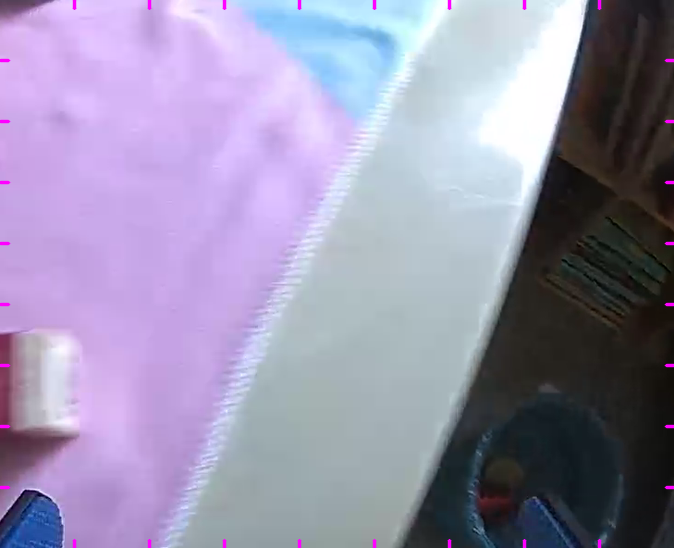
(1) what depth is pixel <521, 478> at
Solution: 834 millimetres
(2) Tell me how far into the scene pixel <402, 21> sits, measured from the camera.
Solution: 243 millimetres
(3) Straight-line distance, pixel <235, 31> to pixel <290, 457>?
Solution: 170 millimetres
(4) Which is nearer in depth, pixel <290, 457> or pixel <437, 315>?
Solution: pixel <290, 457>
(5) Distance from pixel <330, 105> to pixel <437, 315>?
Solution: 90 millimetres
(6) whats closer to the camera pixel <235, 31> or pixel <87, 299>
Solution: pixel <87, 299>
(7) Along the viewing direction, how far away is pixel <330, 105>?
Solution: 215 millimetres
